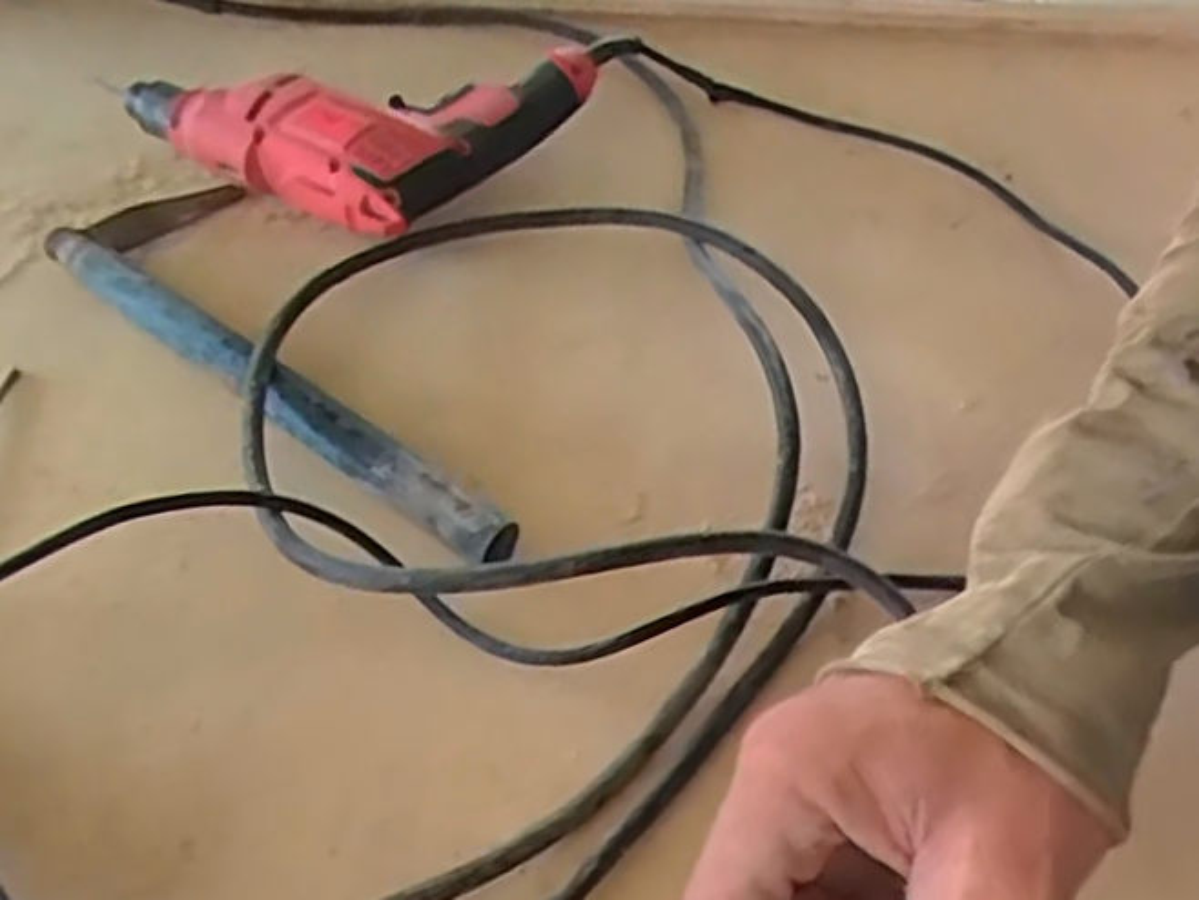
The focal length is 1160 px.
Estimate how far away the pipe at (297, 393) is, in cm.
55.4
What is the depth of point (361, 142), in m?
0.657
